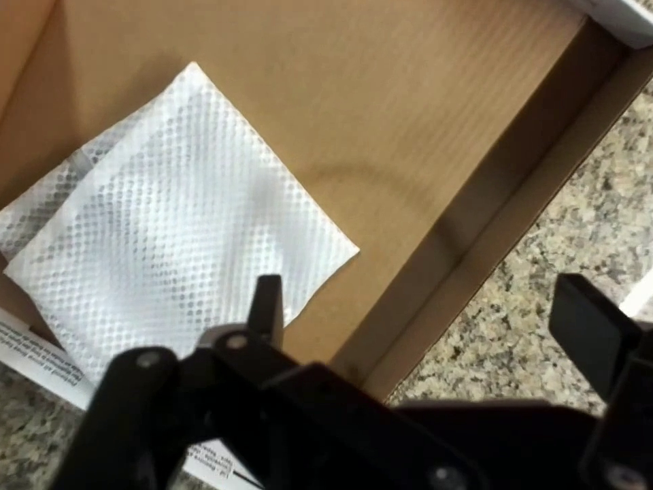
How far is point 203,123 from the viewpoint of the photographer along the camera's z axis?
1.066 ft

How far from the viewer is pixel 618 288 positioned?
35.4 cm

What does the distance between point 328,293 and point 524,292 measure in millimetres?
141

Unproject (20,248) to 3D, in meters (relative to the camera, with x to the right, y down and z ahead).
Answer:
(-0.214, 0.003, 0.350)

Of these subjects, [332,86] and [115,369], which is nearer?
[115,369]

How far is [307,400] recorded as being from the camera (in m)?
0.089

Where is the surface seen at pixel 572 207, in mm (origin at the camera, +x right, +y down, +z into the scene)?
(168, -25, 341)

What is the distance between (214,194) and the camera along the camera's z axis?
1.110 ft

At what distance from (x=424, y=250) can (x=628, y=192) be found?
14.2 cm

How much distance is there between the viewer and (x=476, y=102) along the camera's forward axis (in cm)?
32.8

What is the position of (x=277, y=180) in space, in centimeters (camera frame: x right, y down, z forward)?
(-3.3, -4.3, 33.5)

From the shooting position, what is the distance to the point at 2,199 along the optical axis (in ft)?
1.174

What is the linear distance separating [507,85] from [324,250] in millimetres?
162

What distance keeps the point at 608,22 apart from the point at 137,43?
0.296m

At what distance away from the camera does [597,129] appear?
0.303 metres

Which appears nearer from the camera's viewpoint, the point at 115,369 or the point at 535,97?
the point at 115,369

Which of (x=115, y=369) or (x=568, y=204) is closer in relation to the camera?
(x=115, y=369)

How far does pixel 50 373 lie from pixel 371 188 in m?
0.260

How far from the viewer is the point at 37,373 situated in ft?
1.136

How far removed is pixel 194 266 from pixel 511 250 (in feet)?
0.693

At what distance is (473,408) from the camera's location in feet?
0.317
